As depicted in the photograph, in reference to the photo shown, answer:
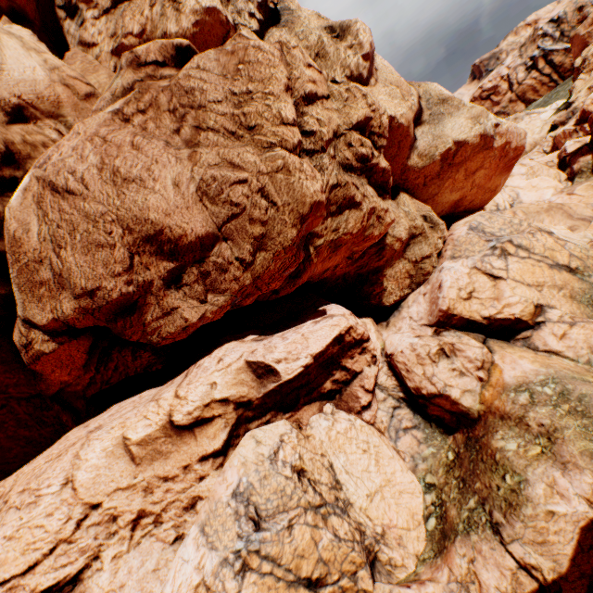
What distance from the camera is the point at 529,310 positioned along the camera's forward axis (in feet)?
37.4

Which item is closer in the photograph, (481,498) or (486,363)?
(481,498)

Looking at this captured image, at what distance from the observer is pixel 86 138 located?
875 cm

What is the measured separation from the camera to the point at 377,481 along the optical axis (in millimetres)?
11719

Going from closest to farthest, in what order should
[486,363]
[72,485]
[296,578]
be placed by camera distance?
1. [72,485]
2. [296,578]
3. [486,363]

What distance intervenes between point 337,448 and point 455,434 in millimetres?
5259

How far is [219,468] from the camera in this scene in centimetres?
964

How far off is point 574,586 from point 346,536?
5.78 m

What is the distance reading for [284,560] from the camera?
8.44 meters

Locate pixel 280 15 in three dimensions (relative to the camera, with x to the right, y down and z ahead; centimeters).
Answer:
(-88, -1518, 1600)

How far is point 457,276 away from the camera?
1284cm

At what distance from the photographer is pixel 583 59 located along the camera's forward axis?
26.9m

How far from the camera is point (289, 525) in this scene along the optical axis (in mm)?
8742

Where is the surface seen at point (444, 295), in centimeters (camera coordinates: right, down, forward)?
(625, -6, 1255)

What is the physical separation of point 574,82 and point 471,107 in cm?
2456

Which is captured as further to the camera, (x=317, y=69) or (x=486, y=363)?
(x=486, y=363)

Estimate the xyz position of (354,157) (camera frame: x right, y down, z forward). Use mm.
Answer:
(2161, -5168, 11062)

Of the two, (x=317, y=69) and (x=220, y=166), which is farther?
(x=317, y=69)

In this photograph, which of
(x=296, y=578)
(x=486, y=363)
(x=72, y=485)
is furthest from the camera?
(x=486, y=363)

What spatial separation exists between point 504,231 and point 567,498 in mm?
10862

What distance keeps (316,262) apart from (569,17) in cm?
9618

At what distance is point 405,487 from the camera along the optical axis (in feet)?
38.6

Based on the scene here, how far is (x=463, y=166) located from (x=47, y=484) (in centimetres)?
2006
